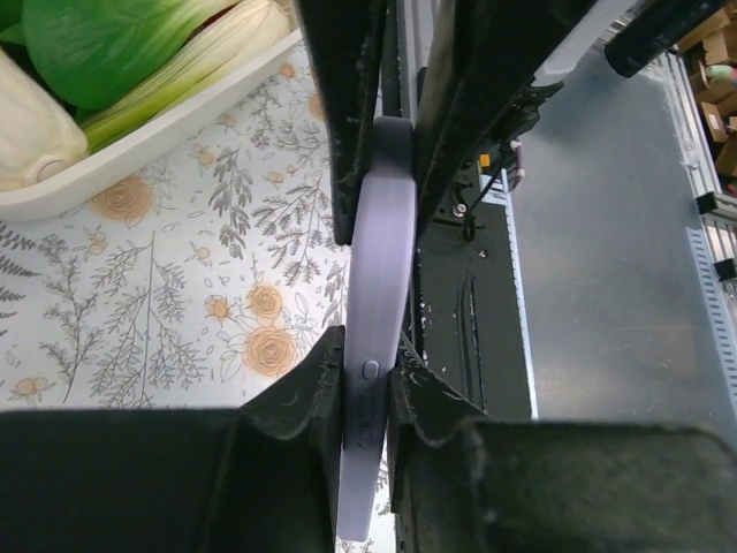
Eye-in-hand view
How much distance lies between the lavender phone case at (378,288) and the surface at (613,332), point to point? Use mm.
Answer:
530 millimeters
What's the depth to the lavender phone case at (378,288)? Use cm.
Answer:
9.2 centimeters
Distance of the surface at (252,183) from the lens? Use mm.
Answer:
407 millimeters
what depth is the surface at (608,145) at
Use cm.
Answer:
64.8 centimeters
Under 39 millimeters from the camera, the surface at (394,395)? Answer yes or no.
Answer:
no
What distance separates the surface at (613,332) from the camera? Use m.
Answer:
0.533 meters
